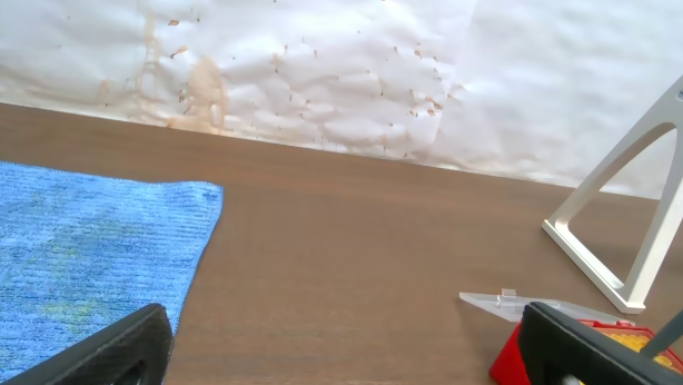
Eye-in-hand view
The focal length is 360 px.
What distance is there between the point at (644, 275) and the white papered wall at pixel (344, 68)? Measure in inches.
18.5 in or so.
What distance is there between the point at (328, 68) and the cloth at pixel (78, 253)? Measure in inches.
16.4 in or so.
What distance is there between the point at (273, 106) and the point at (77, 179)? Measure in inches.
11.6 in or so.
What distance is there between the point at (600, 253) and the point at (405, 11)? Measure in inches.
17.7 in or so.
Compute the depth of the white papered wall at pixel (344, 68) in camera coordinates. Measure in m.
About 0.574 m.
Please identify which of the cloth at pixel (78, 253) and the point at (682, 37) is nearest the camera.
the cloth at pixel (78, 253)
